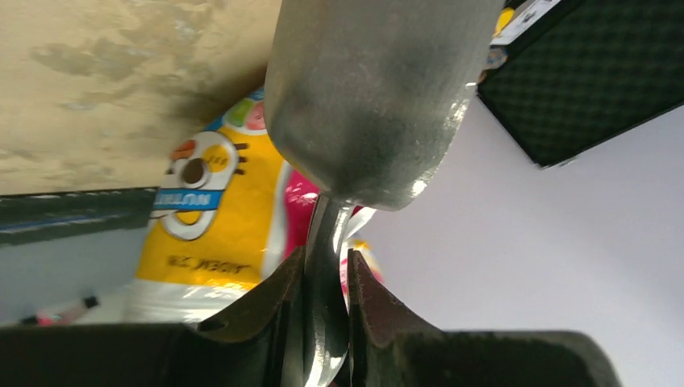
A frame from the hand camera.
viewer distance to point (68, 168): 33 cm
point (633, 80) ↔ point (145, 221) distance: 75 cm
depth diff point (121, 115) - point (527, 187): -37 cm
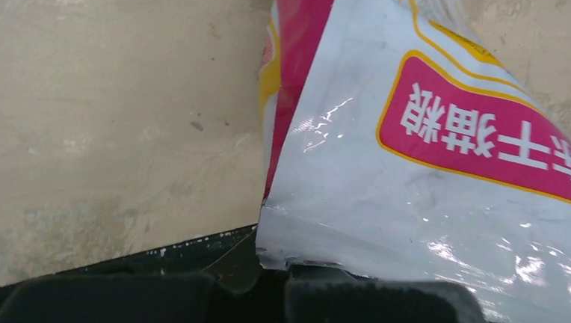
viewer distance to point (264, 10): 30 cm
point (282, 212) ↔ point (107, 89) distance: 27 cm
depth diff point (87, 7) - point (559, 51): -15 cm
